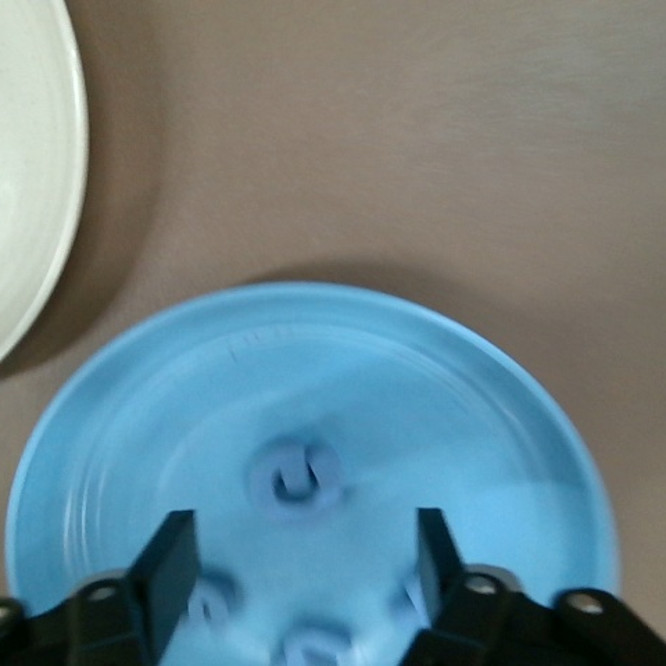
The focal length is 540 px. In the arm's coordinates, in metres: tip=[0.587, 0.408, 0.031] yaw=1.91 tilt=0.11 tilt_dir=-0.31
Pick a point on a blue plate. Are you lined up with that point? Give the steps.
Blue plate: at (301, 415)
Going straight down, the gripper lands at: (313, 487)
Offset right in the picture ≈ -0.004 m
Offset up in the picture ≈ 0.026 m
Picture right, in the arm's axes = (cos(yaw), sin(yaw)) = (cos(1.91), sin(1.91)) = (-0.333, 0.943)
Picture up, in the arm's axes = (-sin(yaw), cos(yaw)) = (-0.943, -0.333)
Move = offset right · picture right + offset up · picture up = -0.004 · (-0.333, 0.943) + 0.026 · (-0.943, -0.333) = (-0.023, -0.012) m
Target = tip + move = (0.587, 0.408) + (-0.023, -0.012) = (0.564, 0.396) m
Distance to move = √((-0.023)² + (-0.012)²) = 0.026 m
Lined up (within 0.02 m)? 0.026 ≥ 0.02, so no
